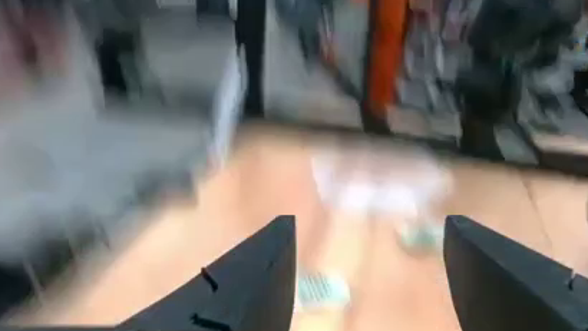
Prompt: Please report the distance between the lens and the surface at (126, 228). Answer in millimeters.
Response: Roughly 464 mm

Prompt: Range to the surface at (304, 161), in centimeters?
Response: Roughly 63.4 cm

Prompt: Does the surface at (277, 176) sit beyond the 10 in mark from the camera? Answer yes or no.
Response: Yes

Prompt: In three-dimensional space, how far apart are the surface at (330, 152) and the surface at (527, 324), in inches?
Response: Roughly 23.5 in

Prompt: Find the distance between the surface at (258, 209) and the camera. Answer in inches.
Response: Roughly 20.2 in

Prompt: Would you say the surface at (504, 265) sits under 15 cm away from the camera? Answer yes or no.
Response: Yes

